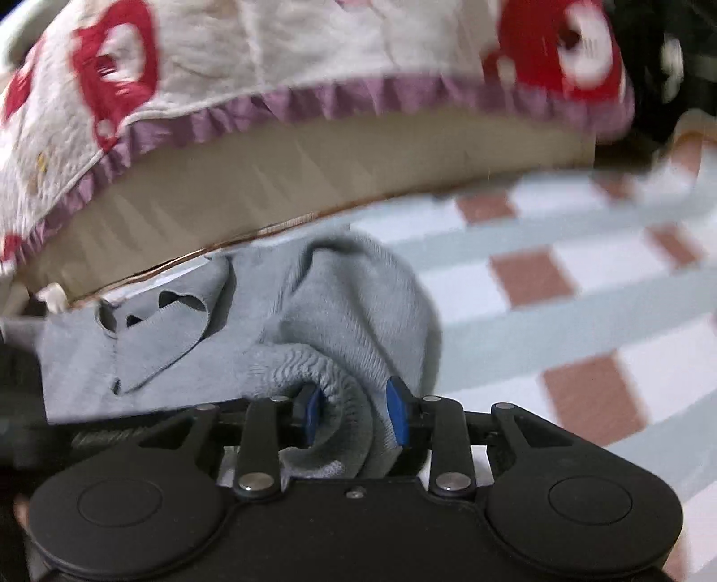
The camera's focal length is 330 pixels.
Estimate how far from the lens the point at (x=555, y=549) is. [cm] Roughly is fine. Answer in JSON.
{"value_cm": 4}
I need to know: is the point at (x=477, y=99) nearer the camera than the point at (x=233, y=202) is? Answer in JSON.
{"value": true}
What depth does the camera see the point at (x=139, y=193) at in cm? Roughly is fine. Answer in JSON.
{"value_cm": 43}
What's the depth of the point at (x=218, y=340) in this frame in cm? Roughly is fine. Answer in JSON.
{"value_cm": 31}
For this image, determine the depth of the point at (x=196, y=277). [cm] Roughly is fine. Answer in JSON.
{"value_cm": 35}
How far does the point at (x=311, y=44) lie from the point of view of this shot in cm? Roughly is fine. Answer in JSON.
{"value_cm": 29}
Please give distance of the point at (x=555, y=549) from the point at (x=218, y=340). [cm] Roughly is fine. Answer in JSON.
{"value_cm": 33}
